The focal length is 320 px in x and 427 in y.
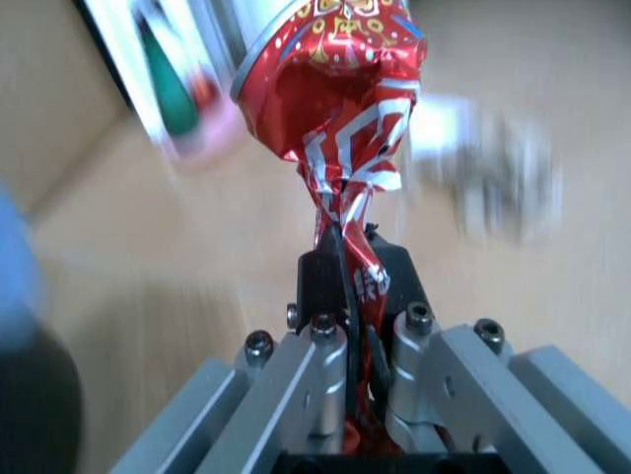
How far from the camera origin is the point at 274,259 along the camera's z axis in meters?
0.473

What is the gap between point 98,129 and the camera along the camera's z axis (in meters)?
0.817

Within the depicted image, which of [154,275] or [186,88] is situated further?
[186,88]

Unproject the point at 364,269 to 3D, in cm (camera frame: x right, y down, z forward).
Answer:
(1.8, 0.8, 11.3)

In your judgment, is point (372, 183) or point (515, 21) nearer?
point (372, 183)

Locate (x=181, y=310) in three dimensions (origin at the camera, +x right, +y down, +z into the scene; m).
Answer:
(-0.192, 0.078, 0.464)

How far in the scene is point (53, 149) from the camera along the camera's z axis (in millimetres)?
735

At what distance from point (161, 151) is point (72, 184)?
0.236 metres

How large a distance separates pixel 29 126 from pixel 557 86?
105.1 centimetres

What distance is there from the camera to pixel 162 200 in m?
0.640

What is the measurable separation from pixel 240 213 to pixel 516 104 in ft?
1.608

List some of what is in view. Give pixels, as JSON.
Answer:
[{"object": "crushed red can", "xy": [341, 90]}]

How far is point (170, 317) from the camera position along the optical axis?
0.462 meters

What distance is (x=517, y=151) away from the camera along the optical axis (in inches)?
15.85

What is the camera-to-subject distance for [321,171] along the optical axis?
124 mm

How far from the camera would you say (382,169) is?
12.0 centimetres

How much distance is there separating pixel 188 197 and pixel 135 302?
0.187m

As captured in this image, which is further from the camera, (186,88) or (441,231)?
(186,88)
